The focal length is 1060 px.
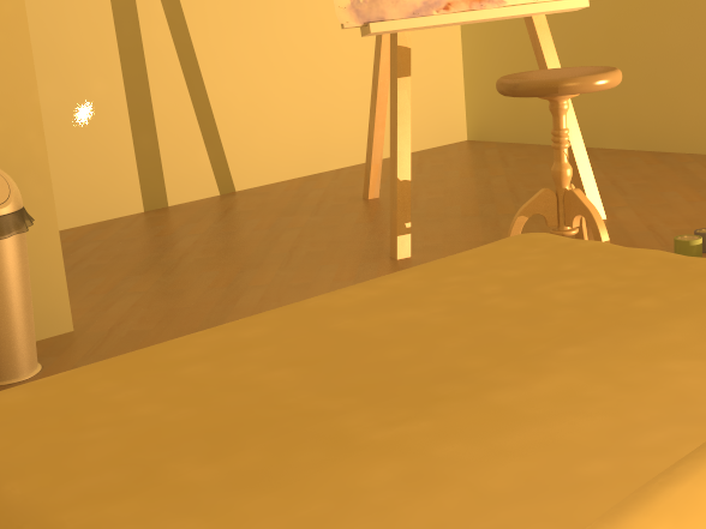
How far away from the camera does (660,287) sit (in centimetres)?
143

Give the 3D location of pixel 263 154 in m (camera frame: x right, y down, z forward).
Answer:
(-0.42, -0.52, 4.96)

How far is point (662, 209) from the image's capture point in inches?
149

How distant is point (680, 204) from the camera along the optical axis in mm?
3839

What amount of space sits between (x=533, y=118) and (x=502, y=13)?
2003 mm

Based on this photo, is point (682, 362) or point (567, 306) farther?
point (567, 306)

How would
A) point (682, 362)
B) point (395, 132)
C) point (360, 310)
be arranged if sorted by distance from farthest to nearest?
point (395, 132)
point (360, 310)
point (682, 362)

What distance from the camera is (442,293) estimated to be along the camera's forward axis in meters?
1.48

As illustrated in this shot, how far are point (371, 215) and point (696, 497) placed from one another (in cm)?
338

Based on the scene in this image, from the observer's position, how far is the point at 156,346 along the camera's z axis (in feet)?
4.43

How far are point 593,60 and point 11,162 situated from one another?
3155 millimetres

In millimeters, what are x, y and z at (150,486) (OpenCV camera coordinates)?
(-182, 201, 952)

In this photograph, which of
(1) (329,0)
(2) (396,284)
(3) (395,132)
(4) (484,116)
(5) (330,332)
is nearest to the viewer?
(5) (330,332)

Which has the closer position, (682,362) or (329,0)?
(682,362)

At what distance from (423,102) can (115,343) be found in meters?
3.13

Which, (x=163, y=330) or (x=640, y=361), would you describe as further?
(x=163, y=330)

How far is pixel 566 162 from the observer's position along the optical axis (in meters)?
3.18

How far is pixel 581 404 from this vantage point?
1.07 m

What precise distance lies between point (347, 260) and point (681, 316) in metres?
2.18

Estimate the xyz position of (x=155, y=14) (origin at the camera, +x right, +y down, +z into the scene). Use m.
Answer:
(-0.85, -1.07, 4.49)

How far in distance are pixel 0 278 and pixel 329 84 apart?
2.93 metres

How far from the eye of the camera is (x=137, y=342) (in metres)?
2.77

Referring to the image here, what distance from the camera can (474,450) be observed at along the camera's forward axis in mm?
984
